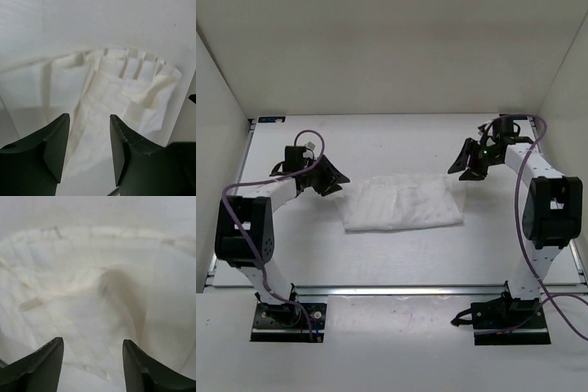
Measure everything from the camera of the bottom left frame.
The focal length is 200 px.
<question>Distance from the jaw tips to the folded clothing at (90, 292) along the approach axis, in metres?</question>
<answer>0.092 m</answer>
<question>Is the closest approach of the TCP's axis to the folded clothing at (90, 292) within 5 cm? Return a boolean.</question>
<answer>true</answer>
